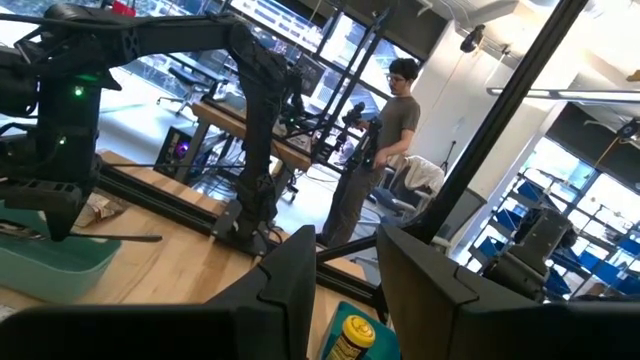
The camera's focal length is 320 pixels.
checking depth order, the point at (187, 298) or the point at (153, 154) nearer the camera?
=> point at (187, 298)
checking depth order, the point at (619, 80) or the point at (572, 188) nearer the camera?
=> point at (619, 80)
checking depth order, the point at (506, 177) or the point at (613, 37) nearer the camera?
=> point at (613, 37)
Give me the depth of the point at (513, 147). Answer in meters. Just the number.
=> 4.13
